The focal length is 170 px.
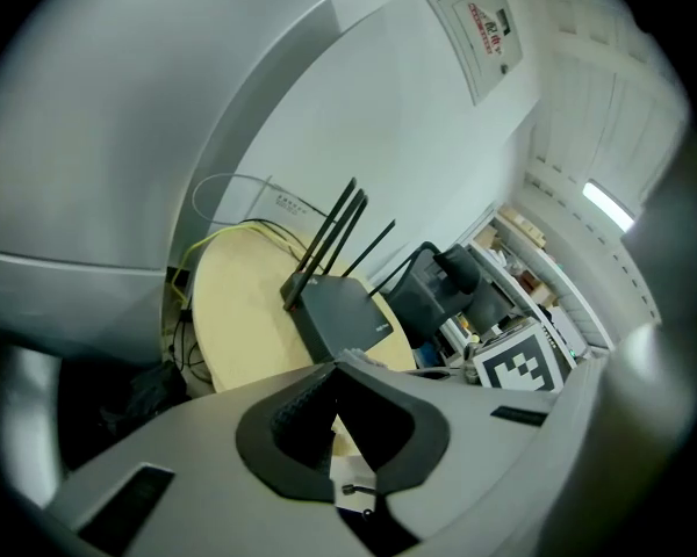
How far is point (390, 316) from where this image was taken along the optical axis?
61.0 cm

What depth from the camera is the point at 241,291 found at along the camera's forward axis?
0.791 ft

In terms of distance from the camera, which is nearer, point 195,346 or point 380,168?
point 380,168

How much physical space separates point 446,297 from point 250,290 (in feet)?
3.696

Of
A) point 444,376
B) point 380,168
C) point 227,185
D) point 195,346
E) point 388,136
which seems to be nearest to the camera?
point 444,376

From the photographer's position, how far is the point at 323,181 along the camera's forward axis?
20.66 inches

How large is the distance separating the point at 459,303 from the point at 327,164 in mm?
1106

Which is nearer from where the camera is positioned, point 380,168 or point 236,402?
point 236,402

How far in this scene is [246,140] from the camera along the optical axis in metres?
0.346

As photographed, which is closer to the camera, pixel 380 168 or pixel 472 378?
pixel 472 378

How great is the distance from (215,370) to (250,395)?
0.136 metres

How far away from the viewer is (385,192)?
668 mm

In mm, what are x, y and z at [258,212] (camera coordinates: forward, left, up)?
(493, 284, 208)

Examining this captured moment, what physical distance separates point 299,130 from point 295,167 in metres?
0.108

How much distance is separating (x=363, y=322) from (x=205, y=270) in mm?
294

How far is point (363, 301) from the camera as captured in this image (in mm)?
419

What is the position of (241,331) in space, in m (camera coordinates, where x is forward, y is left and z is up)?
(0.201, 0.139, -0.070)

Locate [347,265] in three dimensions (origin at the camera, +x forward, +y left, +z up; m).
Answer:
(0.675, 0.002, 0.052)

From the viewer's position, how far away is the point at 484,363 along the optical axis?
0.116m

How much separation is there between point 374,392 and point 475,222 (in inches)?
93.22

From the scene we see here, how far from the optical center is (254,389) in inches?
2.71

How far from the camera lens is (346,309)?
341 mm

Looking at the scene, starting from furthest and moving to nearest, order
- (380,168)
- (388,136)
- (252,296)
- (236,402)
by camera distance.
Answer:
(380,168) → (388,136) → (252,296) → (236,402)
